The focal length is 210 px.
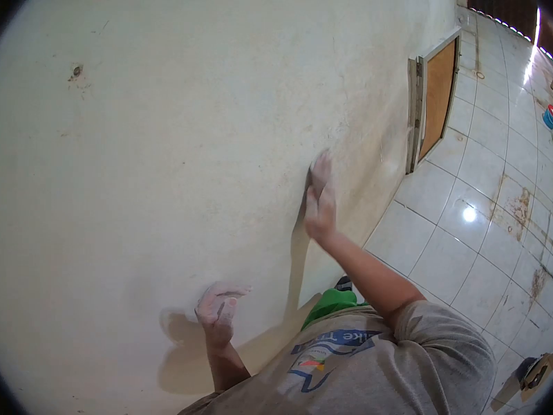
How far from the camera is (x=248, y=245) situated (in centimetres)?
37.5

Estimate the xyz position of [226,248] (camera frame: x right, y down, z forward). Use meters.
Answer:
(-0.081, 0.067, 0.334)

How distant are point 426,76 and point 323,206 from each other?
0.67 meters

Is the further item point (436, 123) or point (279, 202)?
point (436, 123)

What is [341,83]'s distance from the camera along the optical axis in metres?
0.33

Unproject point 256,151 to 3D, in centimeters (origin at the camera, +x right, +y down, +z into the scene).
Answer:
(-2.6, -7.5, 28.0)

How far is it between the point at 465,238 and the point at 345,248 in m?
1.19

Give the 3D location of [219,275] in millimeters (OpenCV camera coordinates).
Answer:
(-102, 121, 355)

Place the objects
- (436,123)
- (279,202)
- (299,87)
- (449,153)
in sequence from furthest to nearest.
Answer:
1. (449,153)
2. (436,123)
3. (279,202)
4. (299,87)

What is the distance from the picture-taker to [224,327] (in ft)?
1.00

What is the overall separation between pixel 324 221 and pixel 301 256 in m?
0.21

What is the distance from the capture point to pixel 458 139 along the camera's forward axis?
3.398ft

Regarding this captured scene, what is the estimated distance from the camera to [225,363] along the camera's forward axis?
33.1 cm

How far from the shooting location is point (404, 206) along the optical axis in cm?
119.0

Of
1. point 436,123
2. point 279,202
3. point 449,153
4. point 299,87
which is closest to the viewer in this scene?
point 299,87

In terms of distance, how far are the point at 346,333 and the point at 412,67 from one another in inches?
32.29

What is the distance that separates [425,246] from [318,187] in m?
1.11

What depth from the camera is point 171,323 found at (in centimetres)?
31.8

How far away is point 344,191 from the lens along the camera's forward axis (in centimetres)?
58.2

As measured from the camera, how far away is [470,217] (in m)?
0.94

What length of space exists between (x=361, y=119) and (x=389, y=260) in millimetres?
1042

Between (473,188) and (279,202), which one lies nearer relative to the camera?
(279,202)
